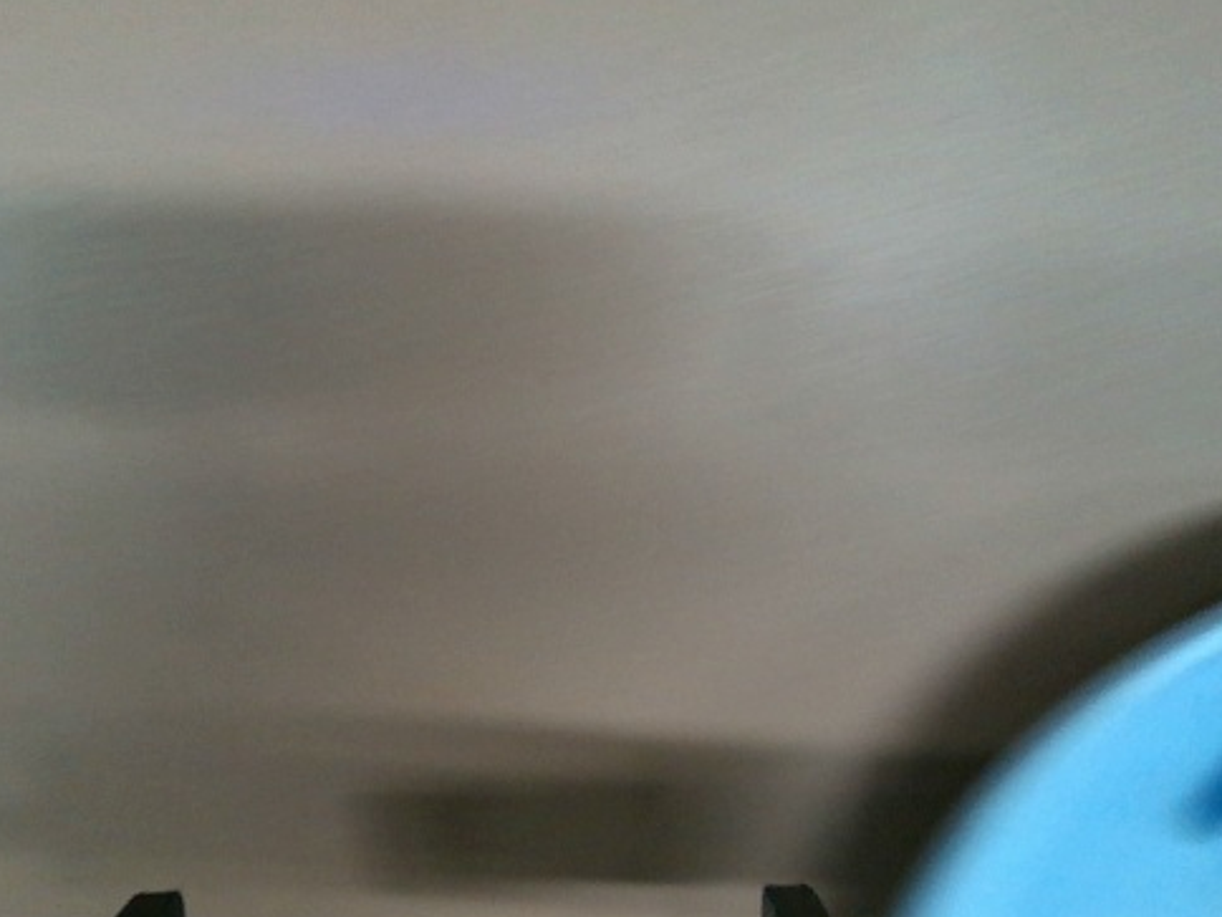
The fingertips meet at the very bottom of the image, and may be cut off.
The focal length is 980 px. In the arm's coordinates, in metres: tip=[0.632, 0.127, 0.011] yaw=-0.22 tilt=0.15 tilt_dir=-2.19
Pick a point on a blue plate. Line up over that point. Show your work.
Blue plate: pixel (1107, 867)
Going straight down, the gripper lands at: (486, 845)
Offset right in the picture ≈ 0.111 m
Offset up in the picture ≈ -0.001 m
Picture right, in the arm's axes = (cos(yaw), sin(yaw)) = (cos(-0.22), sin(-0.22)) = (0.976, -0.218)
Picture up, in the arm's axes = (-sin(yaw), cos(yaw)) = (0.218, 0.976)
Move = offset right * picture right + offset up * picture up = 0.111 * (0.976, -0.218) + (-0.001) * (0.218, 0.976) = (0.108, -0.025) m
Goal = tip + move = (0.632, 0.127) + (0.108, -0.025) = (0.740, 0.102) m
Length of the move = sqrt(0.108^2 + (-0.025)^2) = 0.111 m
Lined up before the move (within 0.02 m)? 0.111 >= 0.02, so no
